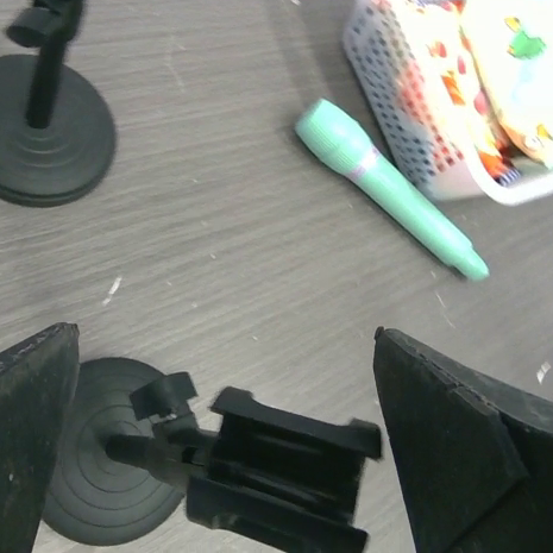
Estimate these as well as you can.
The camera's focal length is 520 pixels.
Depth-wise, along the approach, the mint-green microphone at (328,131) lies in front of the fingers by 29 cm.
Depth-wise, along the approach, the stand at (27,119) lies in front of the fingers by 21 cm.
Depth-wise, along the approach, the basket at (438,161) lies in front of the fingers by 28 cm.
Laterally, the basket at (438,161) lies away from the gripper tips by 18 cm to the right.
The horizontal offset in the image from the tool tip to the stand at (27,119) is 13 cm to the left.
